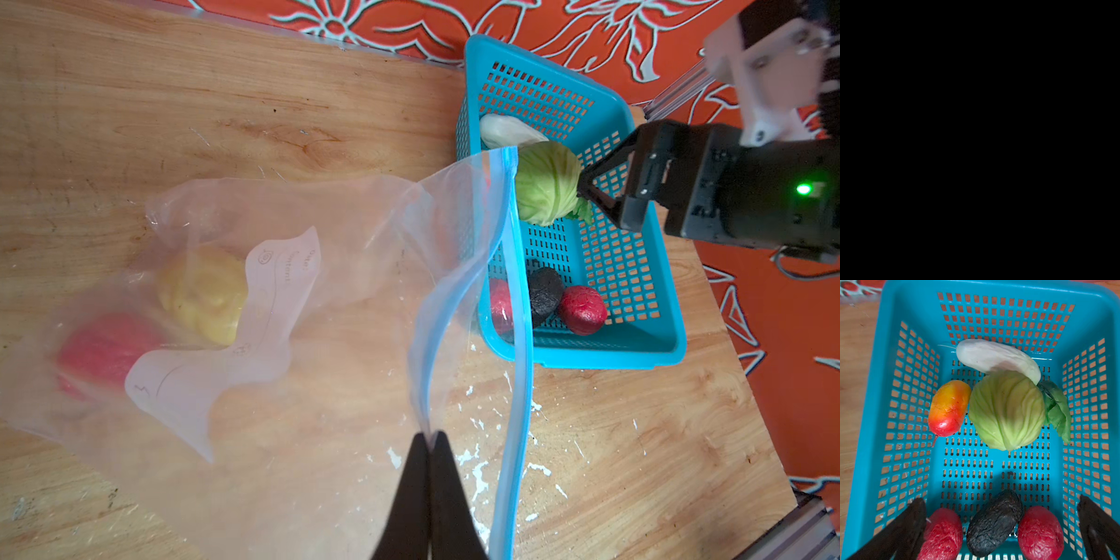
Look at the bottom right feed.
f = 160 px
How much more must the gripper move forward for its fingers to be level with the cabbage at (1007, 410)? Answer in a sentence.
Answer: In the gripper's forward direction, the gap from the tips to the cabbage at (1007, 410) measures 0.091 m.
